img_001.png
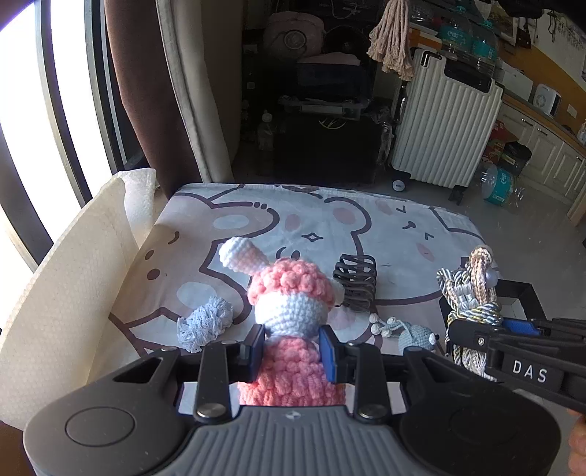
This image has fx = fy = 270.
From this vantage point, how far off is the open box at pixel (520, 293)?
388 millimetres
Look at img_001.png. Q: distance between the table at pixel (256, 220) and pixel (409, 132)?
646 millimetres
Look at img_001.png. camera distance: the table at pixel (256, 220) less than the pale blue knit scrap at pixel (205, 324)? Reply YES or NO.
NO
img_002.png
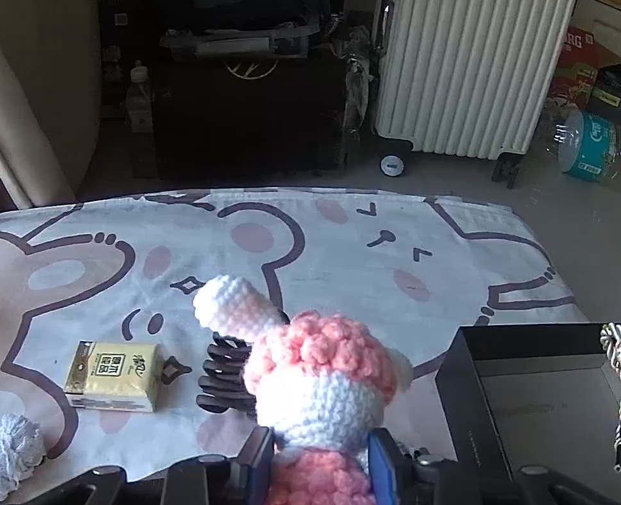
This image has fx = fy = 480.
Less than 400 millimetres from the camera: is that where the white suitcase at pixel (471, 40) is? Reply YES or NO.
NO
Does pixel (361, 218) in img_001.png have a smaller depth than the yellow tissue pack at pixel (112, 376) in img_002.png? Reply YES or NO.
NO
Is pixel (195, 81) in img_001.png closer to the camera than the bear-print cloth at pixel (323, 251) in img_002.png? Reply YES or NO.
YES
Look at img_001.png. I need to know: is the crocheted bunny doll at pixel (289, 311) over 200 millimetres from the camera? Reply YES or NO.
NO
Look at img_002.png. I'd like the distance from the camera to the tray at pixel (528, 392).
386 millimetres
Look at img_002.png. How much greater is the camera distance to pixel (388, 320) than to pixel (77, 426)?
111 millimetres
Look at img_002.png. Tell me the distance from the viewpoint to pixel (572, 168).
1061 millimetres
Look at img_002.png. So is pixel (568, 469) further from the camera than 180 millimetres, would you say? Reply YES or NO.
YES
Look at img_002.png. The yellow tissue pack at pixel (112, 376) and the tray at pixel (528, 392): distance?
357 millimetres
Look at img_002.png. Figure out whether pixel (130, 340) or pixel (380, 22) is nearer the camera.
Pixel (130, 340)
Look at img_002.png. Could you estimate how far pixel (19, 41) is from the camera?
441 millimetres
